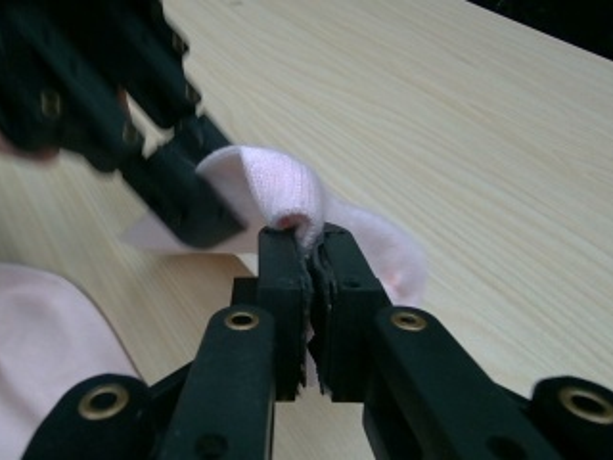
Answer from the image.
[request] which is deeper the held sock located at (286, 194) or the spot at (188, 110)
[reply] The spot at (188, 110).
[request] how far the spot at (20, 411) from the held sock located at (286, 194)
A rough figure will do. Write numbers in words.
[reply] One hundred sixty-eight millimetres.
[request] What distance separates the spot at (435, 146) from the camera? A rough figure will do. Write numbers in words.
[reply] Three hundred sixteen millimetres.
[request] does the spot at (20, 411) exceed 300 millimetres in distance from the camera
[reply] No.
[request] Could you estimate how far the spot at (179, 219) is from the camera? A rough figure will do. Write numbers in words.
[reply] One hundred twenty-six millimetres.
